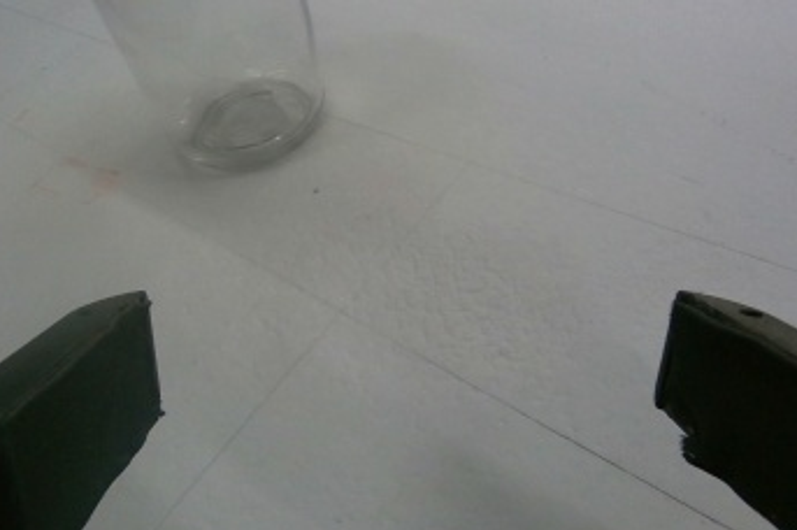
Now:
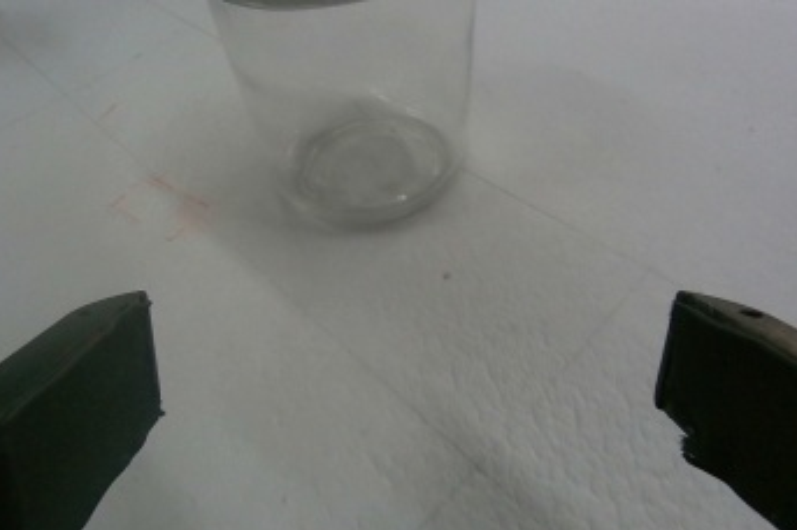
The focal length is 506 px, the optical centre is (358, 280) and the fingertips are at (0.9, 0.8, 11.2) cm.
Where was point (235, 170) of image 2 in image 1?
[140, 144]
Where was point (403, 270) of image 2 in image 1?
[281, 192]
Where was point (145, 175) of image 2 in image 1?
[60, 159]
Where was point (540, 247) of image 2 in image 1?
[387, 159]
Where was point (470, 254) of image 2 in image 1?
[333, 172]
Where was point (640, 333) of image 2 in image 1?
[462, 205]
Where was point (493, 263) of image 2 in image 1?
[351, 176]
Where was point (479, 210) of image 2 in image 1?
[339, 141]
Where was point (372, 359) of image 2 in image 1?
[260, 256]
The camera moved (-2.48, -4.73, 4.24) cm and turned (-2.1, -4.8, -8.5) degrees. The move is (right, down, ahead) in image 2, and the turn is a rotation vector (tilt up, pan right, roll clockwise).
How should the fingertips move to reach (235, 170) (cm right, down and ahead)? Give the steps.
In image 1: (140, 144)
Lens distortion: small
Without the rotation = (140, 144) rotated by (2.1, 4.8, 8.5) degrees = (209, 101)
Shift in y = 101 - 170 = -69 px
Pixels from centre = 101 - 280 = -179 px
Depth = (focal length · move down - pixels from centre · move ahead) / shift = (506 · (-4.73) - (-179) · 4.24) / (-69) = (-2393.38 - (-758.96)) / (-69) = -1634.42 / (-69) = 23.7 cm
Right of the camera = (x - centre x) · depth / focal length = (235 - 358) · 23.7 / 506 = -5.8 cm
Down from the camera = (y - centre y) · depth / focal length = (170 - 280) · 23.7 / 506 = -5.2 cm
From the fingertips = (right, down, depth) - fingertips = (-5.8, -5.2, 23.7) - (0.9, 0.8, 11.2) = (-6.7, -6.0, 12.5) cm
Between the fingers? no
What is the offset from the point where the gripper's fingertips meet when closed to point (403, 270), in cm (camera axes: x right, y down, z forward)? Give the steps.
In image 1: (281, 192)
Lens distortion: small
Without the rotation = (281, 192) rotated by (2.1, 4.8, 8.5) degrees = (339, 166)
Shift in y = 166 - 270 = -104 px
Pixels from centre = 166 - 280 = -114 px
Depth = (focal length · move down - pixels from centre · move ahead) / shift = (506 · (-4.73) - (-114) · 4.24) / (-104) = (-2393.38 - (-483.36)) / (-104) = -1910.02 / (-104) = 18.4 cm
Right of the camera = (x - centre x) · depth / focal length = (403 - 358) · 18.4 / 506 = 1.6 cm
Down from the camera = (y - centre y) · depth / focal length = (270 - 280) · 18.4 / 506 = -0.4 cm
From the fingertips = (right, down, depth) - fingertips = (1.6, -0.4, 18.4) - (0.9, 0.8, 11.2) = (0.7, -1.2, 7.2) cm
Between the fingers? no
